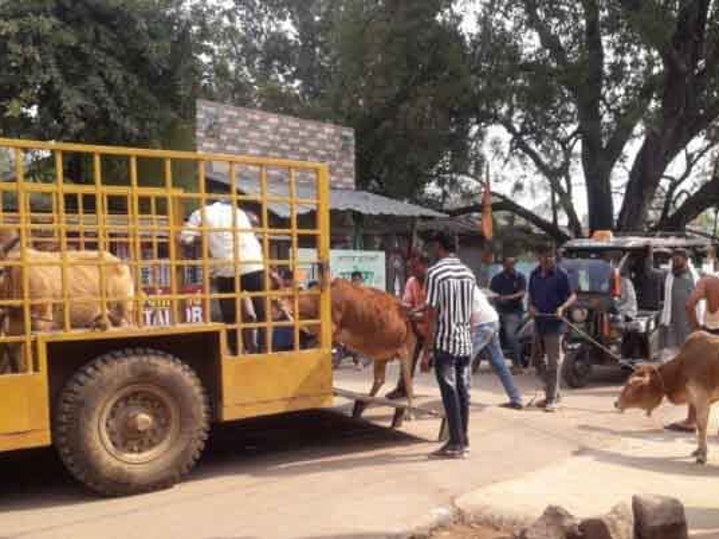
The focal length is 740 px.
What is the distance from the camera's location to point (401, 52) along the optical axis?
17567 mm

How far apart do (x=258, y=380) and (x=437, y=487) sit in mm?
1582

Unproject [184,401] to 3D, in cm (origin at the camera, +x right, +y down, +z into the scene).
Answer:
(-125, 95, 539)

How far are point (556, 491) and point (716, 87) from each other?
52.4ft

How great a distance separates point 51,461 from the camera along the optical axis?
20.8 feet

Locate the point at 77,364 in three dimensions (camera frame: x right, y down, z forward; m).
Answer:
(-1.94, 0.65, 5.24)

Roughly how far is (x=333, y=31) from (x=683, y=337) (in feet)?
49.2

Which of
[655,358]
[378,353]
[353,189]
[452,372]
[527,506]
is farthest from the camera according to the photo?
[353,189]

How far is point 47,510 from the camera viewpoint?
16.5 feet

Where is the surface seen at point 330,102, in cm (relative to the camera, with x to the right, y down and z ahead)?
(-74, -437, 1941)

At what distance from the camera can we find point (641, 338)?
9.76m

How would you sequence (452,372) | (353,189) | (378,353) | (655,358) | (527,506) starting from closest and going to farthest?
(527,506) → (452,372) → (378,353) → (655,358) → (353,189)

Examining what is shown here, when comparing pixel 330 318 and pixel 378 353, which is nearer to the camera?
pixel 330 318

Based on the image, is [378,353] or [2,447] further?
[378,353]

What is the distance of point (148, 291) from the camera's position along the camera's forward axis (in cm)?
682

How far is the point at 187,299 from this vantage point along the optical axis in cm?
555

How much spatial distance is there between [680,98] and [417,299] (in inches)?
481

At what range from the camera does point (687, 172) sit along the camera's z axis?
21.7m

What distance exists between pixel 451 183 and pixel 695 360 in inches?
571

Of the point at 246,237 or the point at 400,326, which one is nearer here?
the point at 246,237

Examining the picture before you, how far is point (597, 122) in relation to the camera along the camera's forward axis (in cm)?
1751

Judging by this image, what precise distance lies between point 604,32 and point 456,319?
13482 mm

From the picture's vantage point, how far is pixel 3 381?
4.79m
